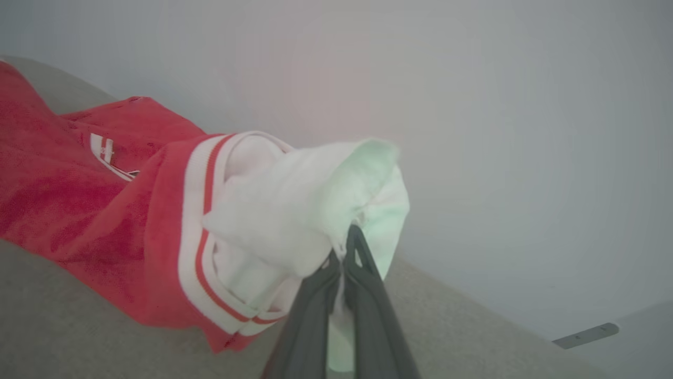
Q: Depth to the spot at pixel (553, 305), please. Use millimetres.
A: 366 mm
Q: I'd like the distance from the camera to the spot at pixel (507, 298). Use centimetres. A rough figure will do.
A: 39 cm
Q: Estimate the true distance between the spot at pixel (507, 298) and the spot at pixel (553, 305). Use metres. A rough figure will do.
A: 0.06 m
